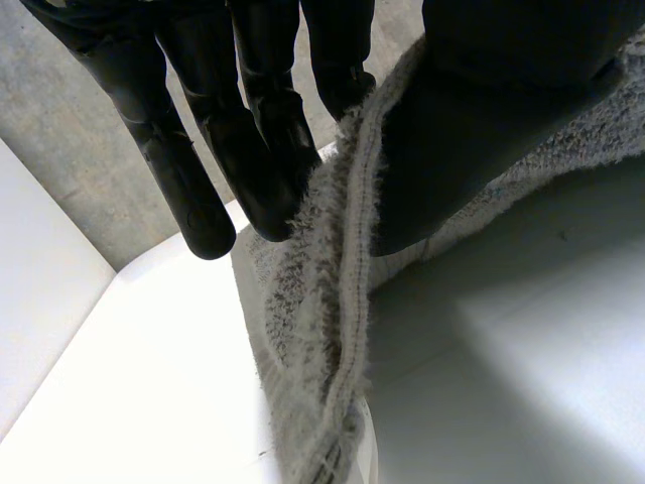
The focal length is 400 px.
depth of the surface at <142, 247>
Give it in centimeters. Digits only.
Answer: 65.8
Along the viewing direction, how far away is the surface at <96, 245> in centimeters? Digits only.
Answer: 63.8
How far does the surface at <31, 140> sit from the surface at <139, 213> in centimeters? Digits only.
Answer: 17.7
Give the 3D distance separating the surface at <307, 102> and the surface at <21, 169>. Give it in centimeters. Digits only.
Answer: 43.3
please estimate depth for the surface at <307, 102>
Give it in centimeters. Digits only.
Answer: 64.0
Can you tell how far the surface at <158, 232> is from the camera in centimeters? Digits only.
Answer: 65.7
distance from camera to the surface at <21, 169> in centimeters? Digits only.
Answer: 56.2
